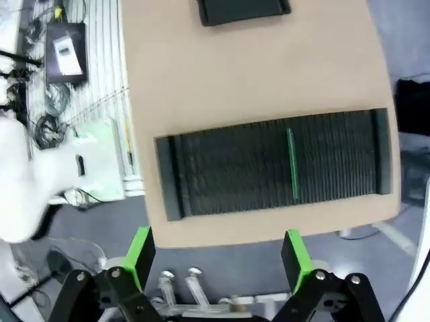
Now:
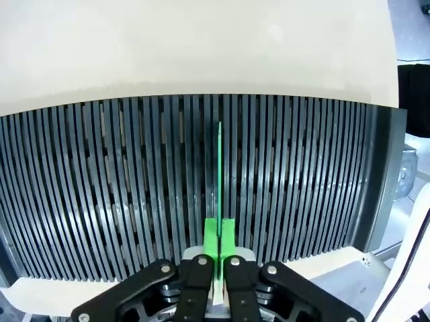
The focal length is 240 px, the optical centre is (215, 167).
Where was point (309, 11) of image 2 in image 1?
[328, 75]
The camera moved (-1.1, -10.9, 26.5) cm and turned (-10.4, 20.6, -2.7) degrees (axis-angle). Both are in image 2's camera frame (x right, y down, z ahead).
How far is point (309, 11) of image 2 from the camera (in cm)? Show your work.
Match in image 1: (328, 75)
Lens distortion: too large to triangulate
Estimated depth ~ 19.8 cm
